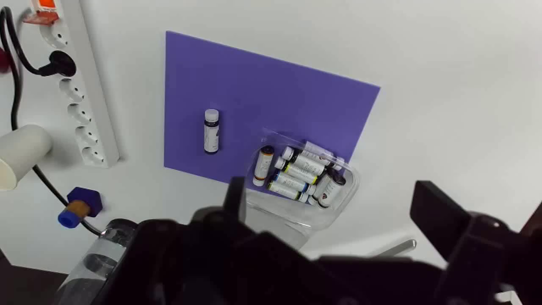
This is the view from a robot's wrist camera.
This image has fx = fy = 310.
Question: At which pixel can you see the purple mat, and how far away, in m?
Answer: (262,89), 0.49m

Question: How far away does the power strip at (87,93) sit from the point where this was shot (m)? A rough figure will do.
Answer: 0.49m

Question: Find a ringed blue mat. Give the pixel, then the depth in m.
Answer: no ringed blue mat in view

